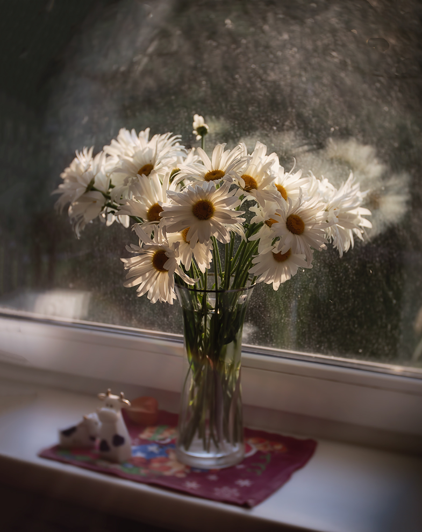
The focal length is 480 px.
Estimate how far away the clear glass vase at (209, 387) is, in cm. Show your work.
Endpoints: (214, 290), (212, 468)
Actual span ≈ 25.0 cm
Span in pixels = √((214 - 212)² + (468 - 290)²) = 178 px
Depth = focal length · actual span / span in pixels = 480 · 25.0 / 178 = 67.4 cm
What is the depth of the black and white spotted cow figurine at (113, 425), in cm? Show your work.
Endpoints: (109, 388), (111, 460)
Actual span ≈ 10.7 cm
Span in pixels = √((111 - 109)² + (460 - 388)²) = 72 px
Depth = focal length · actual span / span in pixels = 480 · 10.7 / 72 = 71.3 cm
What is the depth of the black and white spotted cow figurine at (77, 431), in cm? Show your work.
Endpoints: (59, 431), (98, 431)
Actual span ≈ 6.1 cm
Span in pixels = 98 - 59 = 39 px
Depth = focal length · actual span / span in pixels = 480 · 6.1 / 39 = 75.1 cm
